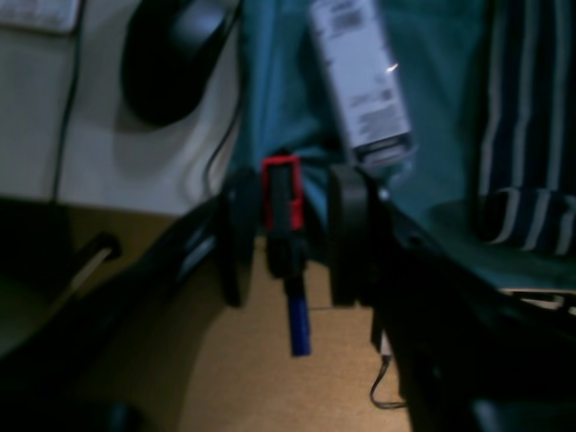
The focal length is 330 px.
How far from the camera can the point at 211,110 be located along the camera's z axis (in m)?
0.27

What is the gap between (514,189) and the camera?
0.22m

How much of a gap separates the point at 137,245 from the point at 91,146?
2.872ft

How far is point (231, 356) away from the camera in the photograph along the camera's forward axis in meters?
1.04

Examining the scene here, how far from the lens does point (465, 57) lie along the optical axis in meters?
0.24

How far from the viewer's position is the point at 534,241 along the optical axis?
219mm

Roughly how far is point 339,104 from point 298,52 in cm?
5.8

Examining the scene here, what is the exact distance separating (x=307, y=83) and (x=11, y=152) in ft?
0.82

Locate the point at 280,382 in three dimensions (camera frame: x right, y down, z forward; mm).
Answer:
(-23, 524, 1020)

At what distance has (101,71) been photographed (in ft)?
0.90

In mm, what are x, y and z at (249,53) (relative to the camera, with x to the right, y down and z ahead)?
(-29, -124, 251)

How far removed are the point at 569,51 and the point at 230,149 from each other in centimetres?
27.0

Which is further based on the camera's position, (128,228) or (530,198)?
(128,228)

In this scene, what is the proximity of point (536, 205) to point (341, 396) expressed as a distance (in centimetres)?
97.4

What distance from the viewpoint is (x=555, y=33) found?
237 millimetres

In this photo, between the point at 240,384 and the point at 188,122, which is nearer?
the point at 188,122

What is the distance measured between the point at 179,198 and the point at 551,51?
308 millimetres

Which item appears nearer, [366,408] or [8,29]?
[8,29]

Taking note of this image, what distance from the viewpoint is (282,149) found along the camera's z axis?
0.25 m

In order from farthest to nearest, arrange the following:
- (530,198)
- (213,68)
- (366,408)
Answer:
(366,408) > (213,68) > (530,198)

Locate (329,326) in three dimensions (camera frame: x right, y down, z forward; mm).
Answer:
(133, 348, 1022)

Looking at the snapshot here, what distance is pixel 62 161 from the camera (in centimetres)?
27.4

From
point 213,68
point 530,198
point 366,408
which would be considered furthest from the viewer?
point 366,408
